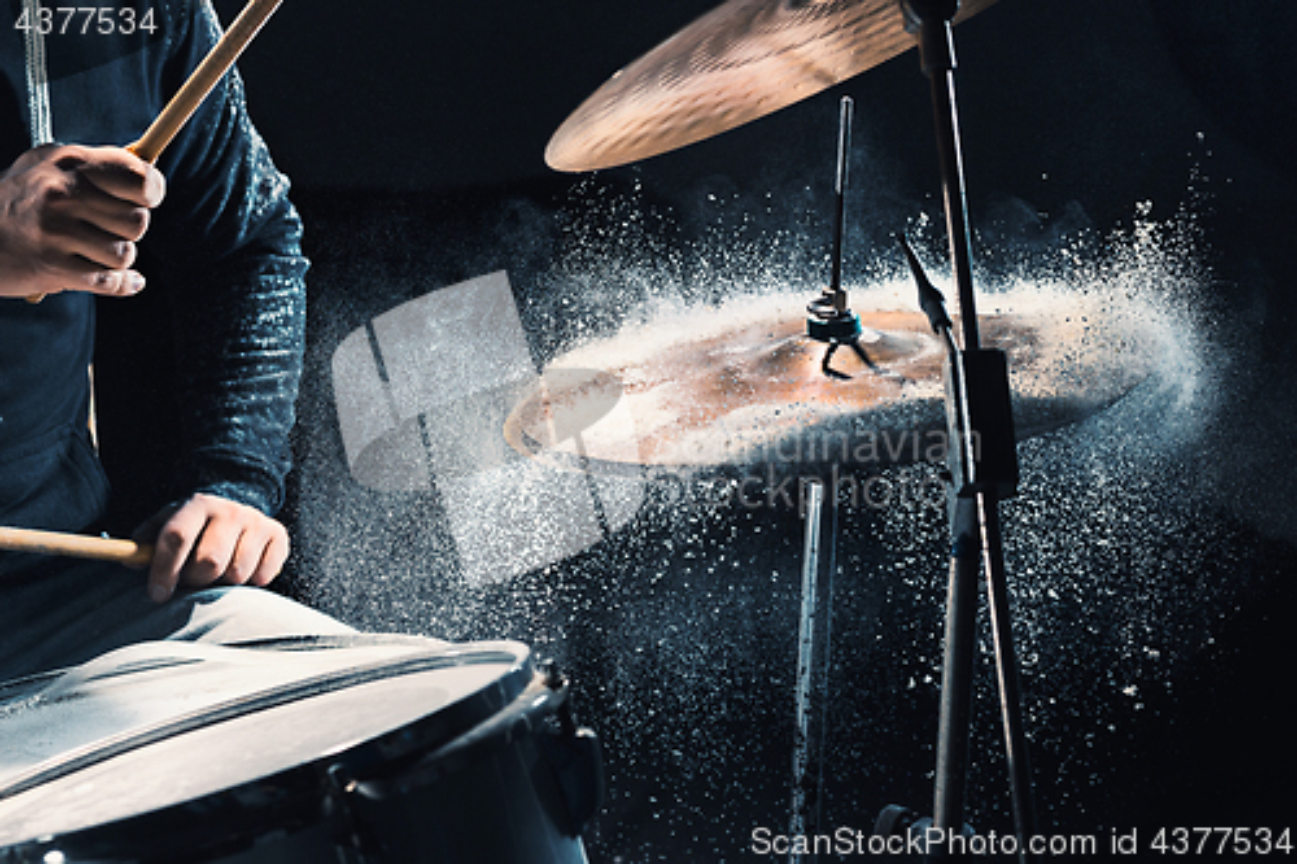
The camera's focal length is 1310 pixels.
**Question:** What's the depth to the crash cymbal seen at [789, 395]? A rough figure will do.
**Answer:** About 28 in.

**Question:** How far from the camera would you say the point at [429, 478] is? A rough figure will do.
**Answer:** About 37 in.

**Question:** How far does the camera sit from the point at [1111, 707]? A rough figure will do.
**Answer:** About 34 in.

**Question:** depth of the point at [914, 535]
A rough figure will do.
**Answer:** About 34 in.

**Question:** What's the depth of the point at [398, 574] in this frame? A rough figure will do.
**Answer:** About 37 in.

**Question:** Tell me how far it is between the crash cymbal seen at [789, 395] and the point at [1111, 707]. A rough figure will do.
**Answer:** About 13 in.

